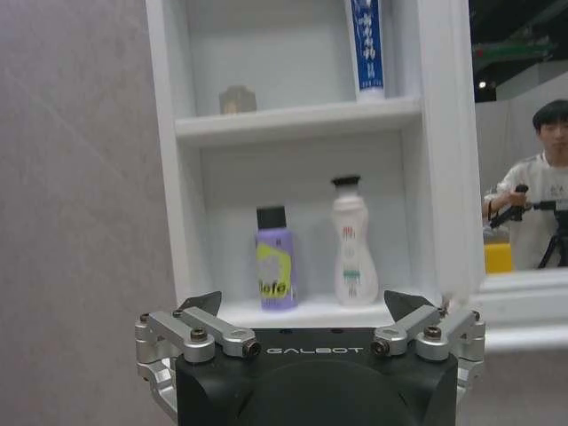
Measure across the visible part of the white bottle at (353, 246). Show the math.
Actual size ≈ 13.6 cm
Edges: (346, 176), (359, 305)
Size in pixels = √((359 - 346)² + (305 - 176)²) = 130 px
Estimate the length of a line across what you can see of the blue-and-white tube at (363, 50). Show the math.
Actual size ≈ 3.4 cm
Edges: (351, 51), (382, 49)
Size in pixels = √((382 - 351)² + (51 - 49)²) = 31 px
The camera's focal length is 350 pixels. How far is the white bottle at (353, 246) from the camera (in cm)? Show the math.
Distance = focal length × actual size / size in pixels = 350 × 13.6 / 130 = 36.6 cm
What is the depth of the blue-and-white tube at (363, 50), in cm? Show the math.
Distance = focal length × actual size / size in pixels = 350 × 3.4 / 31 = 38.4 cm
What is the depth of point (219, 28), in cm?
43.9
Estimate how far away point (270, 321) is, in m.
0.368
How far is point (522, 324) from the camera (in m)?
0.317
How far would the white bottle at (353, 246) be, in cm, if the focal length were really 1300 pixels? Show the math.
Distance = focal length × actual size / size in pixels = 1300 × 13.6 / 130 = 136.0 cm
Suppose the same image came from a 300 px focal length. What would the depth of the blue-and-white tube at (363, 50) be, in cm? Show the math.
Distance = focal length × actual size / size in pixels = 300 × 3.4 / 31 = 32.9 cm
